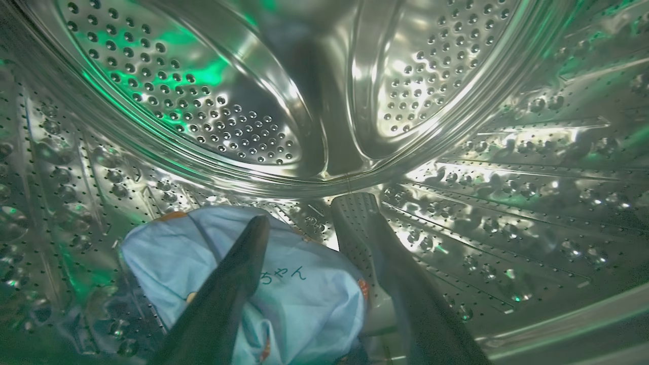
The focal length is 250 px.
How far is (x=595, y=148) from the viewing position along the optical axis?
0.629 ft

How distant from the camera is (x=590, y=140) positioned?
0.195 m

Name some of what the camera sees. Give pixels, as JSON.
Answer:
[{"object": "light blue garment", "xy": [304, 299]}, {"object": "steel drum", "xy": [507, 203]}]
